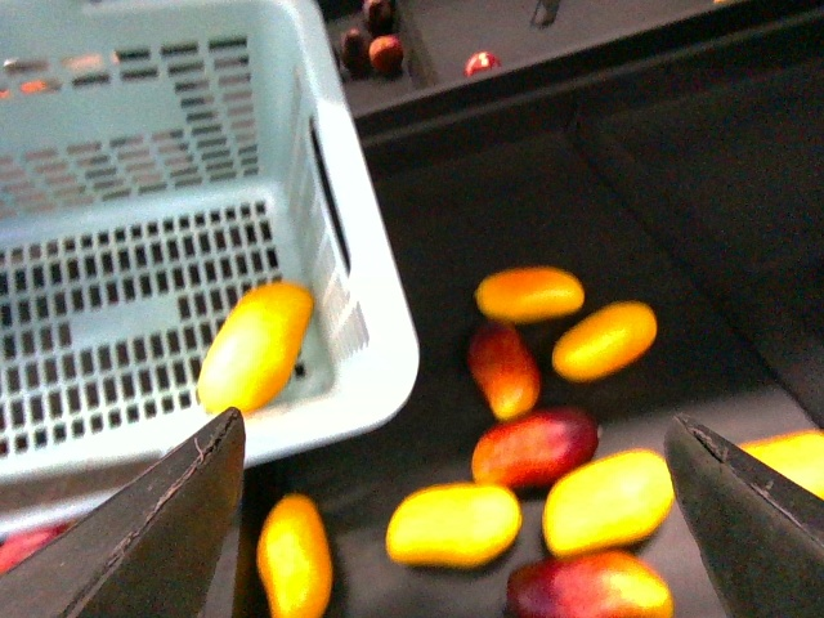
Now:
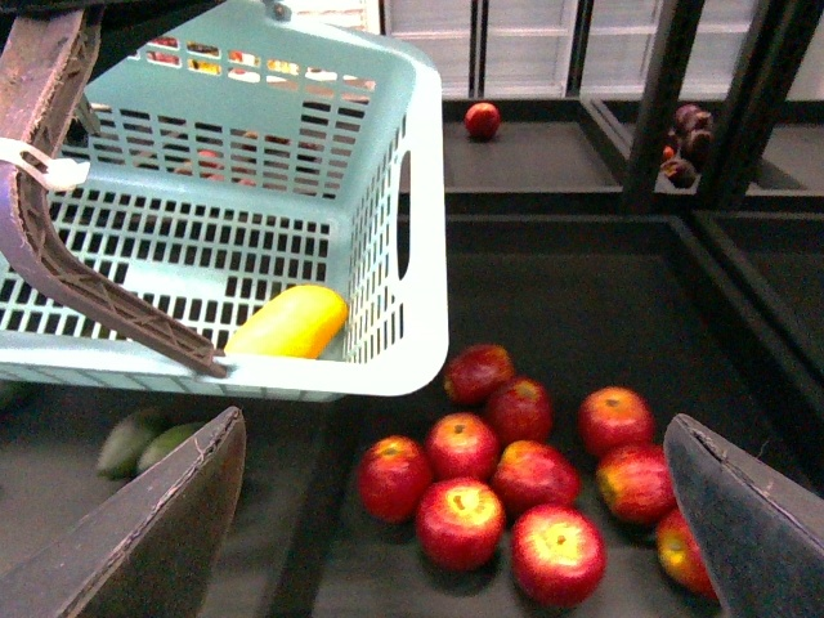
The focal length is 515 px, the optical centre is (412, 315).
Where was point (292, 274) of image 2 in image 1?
[243, 272]
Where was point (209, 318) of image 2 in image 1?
[174, 349]
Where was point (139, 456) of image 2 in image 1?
hidden
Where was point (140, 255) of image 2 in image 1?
[77, 307]
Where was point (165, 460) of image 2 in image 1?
on the gripper
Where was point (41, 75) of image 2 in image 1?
out of view
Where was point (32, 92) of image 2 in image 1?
out of view
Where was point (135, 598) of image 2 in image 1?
on the gripper
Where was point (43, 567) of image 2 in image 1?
on the gripper
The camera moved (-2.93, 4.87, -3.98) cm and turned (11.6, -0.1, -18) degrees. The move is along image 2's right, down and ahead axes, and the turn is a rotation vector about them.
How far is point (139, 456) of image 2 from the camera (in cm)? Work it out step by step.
Match in image 1: hidden, so can't triangulate
Estimated depth ~ 45.6 cm
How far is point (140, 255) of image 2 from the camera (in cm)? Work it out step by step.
Match in image 1: (77, 307)
Lens distortion: small
Corrected for the turn = (77, 307) rotated by (-11.6, 0.1, 18) degrees = (82, 307)
Parallax in x = 82 - 140 = -58 px
Pixels from centre = 82 - 412 = -330 px
Depth = (focal length * move right - pixels from centre * move ahead) / parallax = (515 * (-2.93) - (-330) * (-3.98)) / (-58) = (-1508.95 - 1313.4) / (-58) = -2822.35 / (-58) = 48.7 cm
